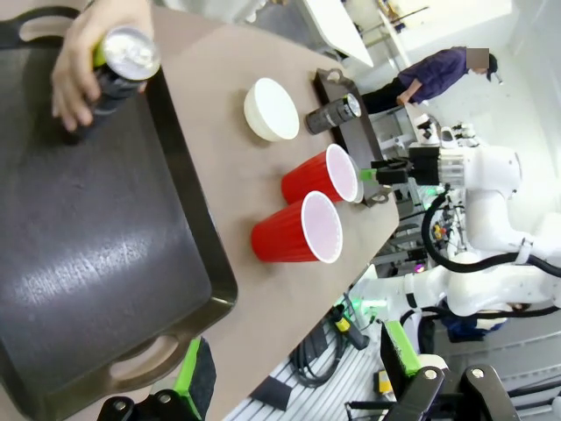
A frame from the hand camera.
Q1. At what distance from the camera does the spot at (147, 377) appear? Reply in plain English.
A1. The estimated depth of the spot at (147, 377) from the camera is 0.29 metres.

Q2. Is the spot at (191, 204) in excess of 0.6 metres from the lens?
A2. no

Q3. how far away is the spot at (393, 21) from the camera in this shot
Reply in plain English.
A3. Along the camera's viewing axis, the spot at (393, 21) is 3.49 metres out.

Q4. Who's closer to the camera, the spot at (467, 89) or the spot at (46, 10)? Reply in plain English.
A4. Between the spot at (467, 89) and the spot at (46, 10), the one closer to the camera is the spot at (46, 10).

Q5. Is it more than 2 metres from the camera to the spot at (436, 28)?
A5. yes

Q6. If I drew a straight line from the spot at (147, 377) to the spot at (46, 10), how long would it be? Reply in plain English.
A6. A straight line from the spot at (147, 377) to the spot at (46, 10) would be 0.44 metres long.

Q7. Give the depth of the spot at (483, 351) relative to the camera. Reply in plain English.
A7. Looking through the camera, the spot at (483, 351) is about 3.68 metres away.

